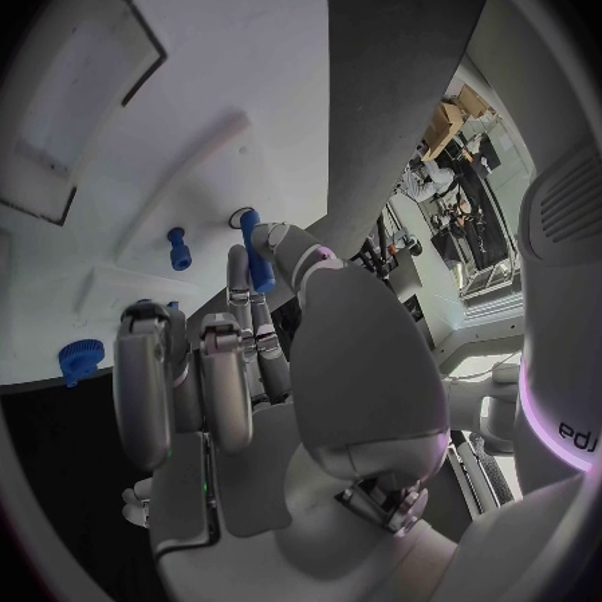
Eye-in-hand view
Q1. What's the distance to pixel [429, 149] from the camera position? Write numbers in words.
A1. One hundred forty-one centimetres

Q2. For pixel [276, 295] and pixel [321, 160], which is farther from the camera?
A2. Pixel [276, 295]

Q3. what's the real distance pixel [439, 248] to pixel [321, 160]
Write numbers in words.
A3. Three hundred forty-five centimetres

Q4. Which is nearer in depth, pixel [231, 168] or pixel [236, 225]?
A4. Pixel [231, 168]

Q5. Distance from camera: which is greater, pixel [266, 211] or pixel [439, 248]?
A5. Pixel [439, 248]

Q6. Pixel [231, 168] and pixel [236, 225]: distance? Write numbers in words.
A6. Five centimetres

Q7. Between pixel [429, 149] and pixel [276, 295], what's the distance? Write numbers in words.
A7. Two hundred twenty-three centimetres

